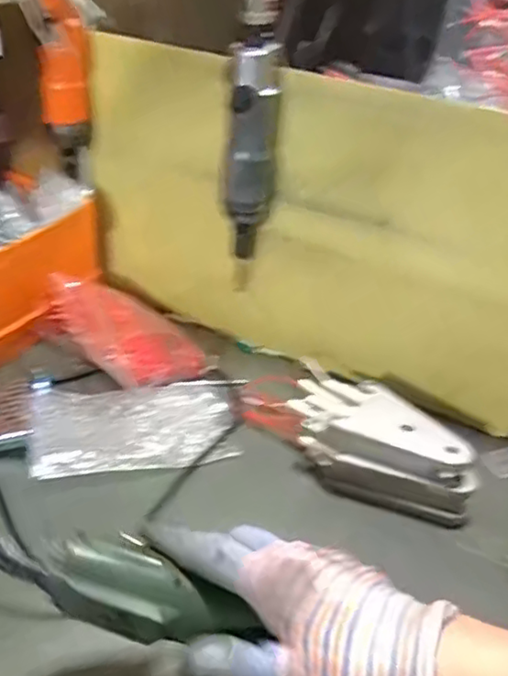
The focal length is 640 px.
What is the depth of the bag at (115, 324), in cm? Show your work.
Endpoints: (49, 278), (200, 376)
True size ≈ 17.1 cm
Apparent size = √((200 − 49)² + (376 − 278)²) = 180 px
Distance from the camera = focal length × true size ÷ apparent size = 640 × 17.1 ÷ 180 = 60.8 cm
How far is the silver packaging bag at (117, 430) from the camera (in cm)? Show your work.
Endpoints: (29, 435), (231, 423)
True size ≈ 17.2 cm
Apparent size = √((231 − 29)² + (435 − 423)²) = 202 px
Distance from the camera = focal length × true size ÷ apparent size = 640 × 17.2 ÷ 202 = 54.5 cm
